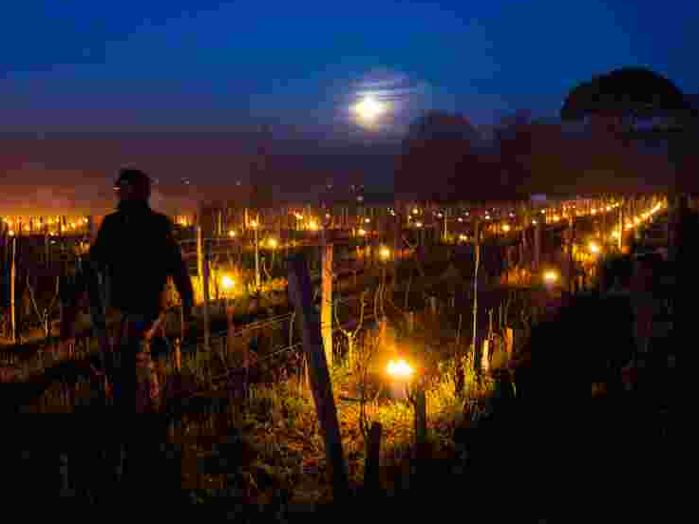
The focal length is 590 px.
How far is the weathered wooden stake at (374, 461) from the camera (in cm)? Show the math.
Edges: (374, 421), (369, 493)
Actual size ≈ 36.4 cm
Size in the image = √((374 - 369)² + (493 - 421)²) = 72 px
Distance = focal length · actual size / size in the image = 590 · 36.4 / 72 = 298.3 cm
